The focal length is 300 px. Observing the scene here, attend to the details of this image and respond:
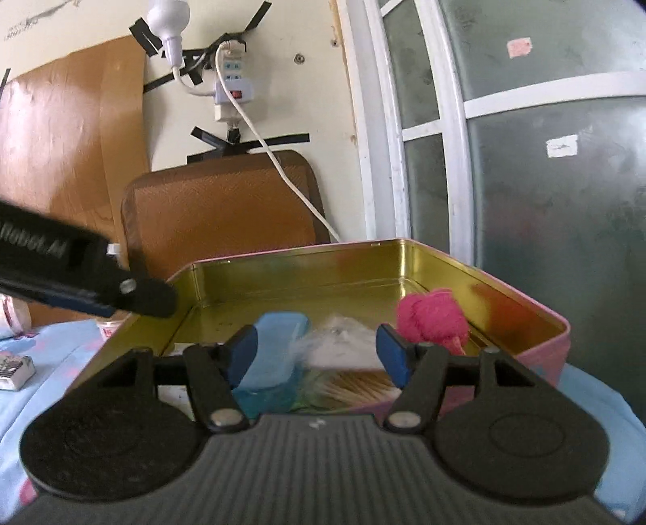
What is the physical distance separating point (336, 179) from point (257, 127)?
188mm

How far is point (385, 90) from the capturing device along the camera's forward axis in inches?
20.21

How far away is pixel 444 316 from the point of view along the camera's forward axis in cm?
22.1

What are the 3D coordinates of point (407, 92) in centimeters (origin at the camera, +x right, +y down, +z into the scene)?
(17.1, -30.4, 47.1)

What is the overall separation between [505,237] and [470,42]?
0.253m

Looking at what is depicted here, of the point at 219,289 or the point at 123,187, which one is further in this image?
the point at 123,187

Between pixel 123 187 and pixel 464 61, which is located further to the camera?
pixel 123 187

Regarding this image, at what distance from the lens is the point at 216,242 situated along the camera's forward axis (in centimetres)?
50.5

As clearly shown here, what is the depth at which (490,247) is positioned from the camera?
338mm

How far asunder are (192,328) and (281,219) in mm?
269

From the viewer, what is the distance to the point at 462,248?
0.364m

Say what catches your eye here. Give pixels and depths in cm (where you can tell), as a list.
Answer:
- clear crumpled bag (344, 343)
- pink yarn ball (431, 319): 22.4 cm
- blue sponge (274, 347): 21.0 cm
- small box (16, 367)
- open pink tin (536, 315): 15.8 cm
- white cable (290, 185)

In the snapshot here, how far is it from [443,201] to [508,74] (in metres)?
0.246

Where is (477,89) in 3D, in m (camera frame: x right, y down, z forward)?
(0.201, -0.210, 0.289)

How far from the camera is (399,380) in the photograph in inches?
3.85

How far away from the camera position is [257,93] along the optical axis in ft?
1.673

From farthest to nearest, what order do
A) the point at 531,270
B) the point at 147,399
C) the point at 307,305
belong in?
the point at 307,305, the point at 531,270, the point at 147,399

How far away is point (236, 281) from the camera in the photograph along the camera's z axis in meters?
0.403
